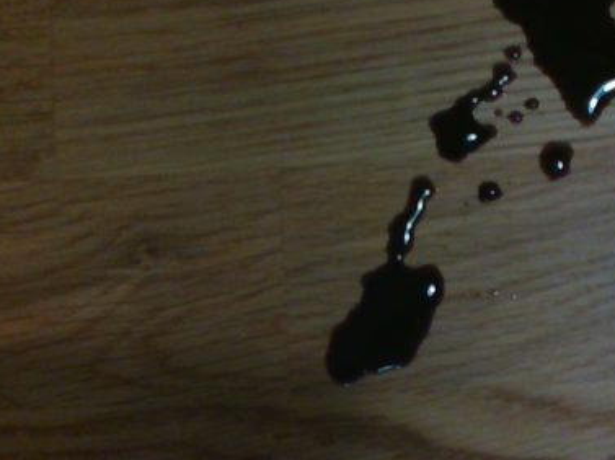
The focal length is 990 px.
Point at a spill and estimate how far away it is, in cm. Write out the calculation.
Location: (382, 333)
Edges: (367, 272), (434, 308)
Size in the image = √((434 - 367)² + (308 - 272)²) = 76 px
True size ≈ 2.2 cm
Distance from the camera = focal length · true size / size in the image = 990 · 2.2 / 76 = 28.7 cm
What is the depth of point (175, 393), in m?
0.292
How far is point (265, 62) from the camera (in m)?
0.299
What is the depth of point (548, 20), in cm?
29.9
